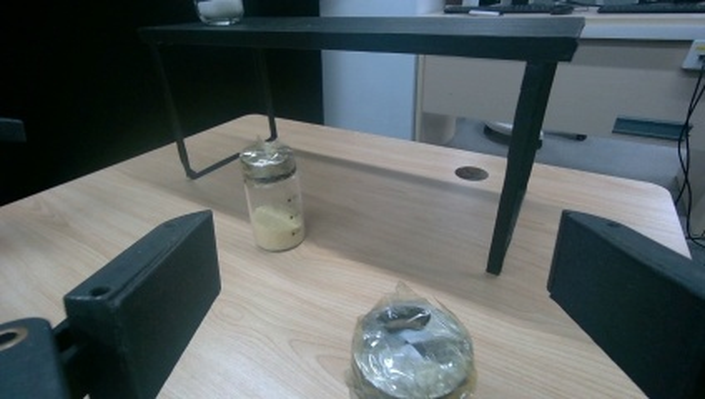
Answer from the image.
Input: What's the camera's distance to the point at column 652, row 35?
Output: 48.6 inches
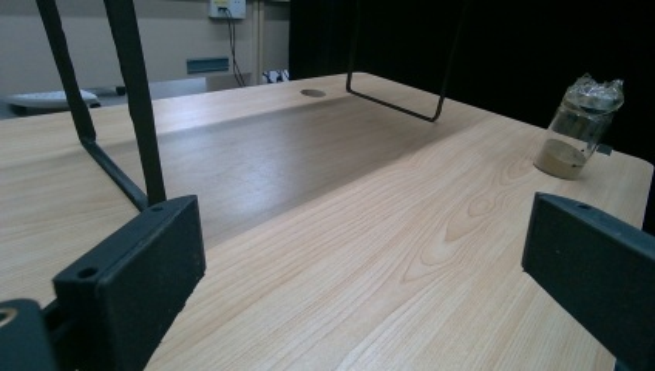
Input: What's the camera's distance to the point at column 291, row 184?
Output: 16.3 inches
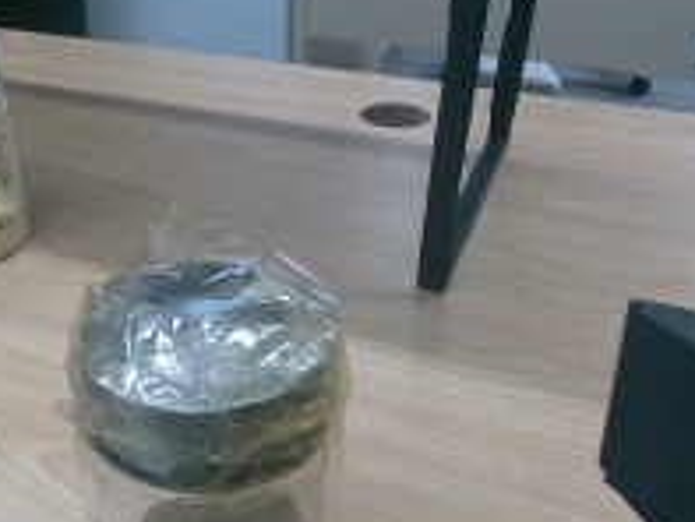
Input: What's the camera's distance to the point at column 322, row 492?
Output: 7.4 inches
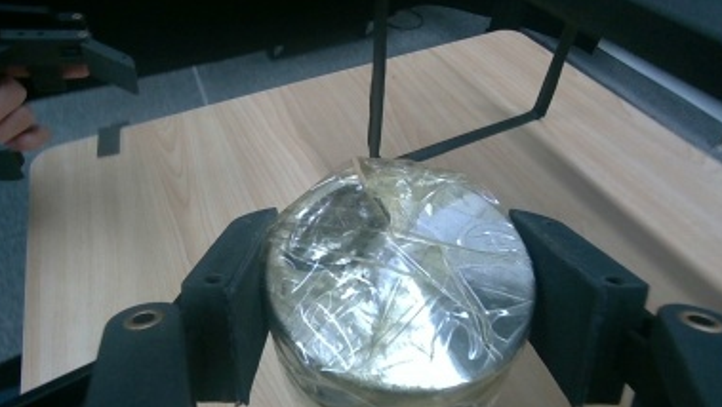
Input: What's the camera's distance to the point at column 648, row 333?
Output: 2.9 inches
